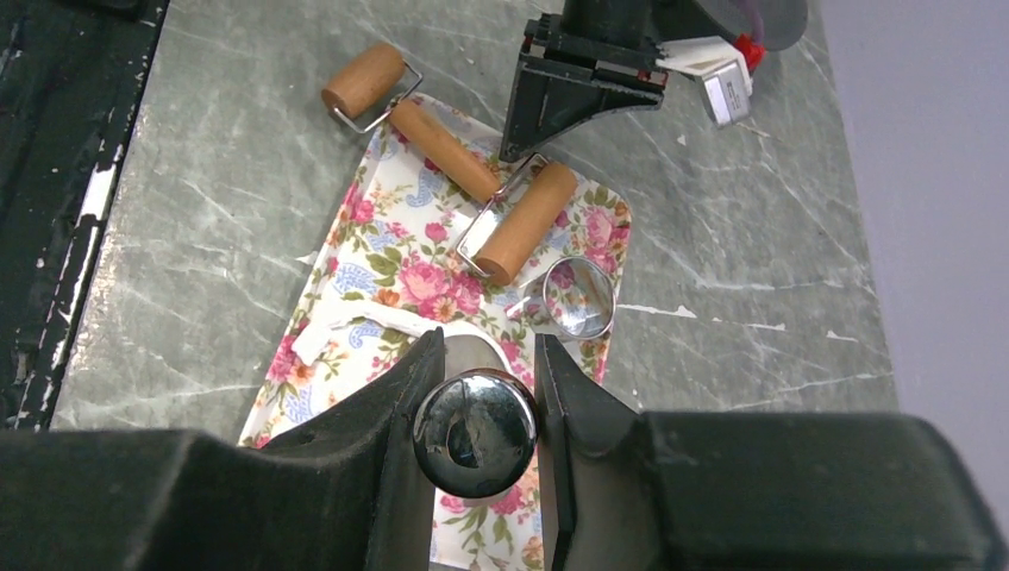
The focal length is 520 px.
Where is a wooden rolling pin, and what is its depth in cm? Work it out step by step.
Location: (520, 232)
Edge pixels: (510, 210), (544, 235)
Size in pixels = √((544 - 510)² + (235 - 210)²) = 42 px
Physical size ≈ 3.0 cm
Distance from the camera = focal length × physical size / size in pixels = 520 × 3.0 / 42 = 37.1 cm
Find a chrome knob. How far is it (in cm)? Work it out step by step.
Location: (474, 422)
Edge pixels: (474, 369), (474, 497)
Size in pixels = 497 - 369 = 128 px
Physical size ≈ 2.5 cm
Distance from the camera = focal length × physical size / size in pixels = 520 × 2.5 / 128 = 10.2 cm
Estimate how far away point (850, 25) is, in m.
0.66
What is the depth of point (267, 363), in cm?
30.6
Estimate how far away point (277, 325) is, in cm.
31.4
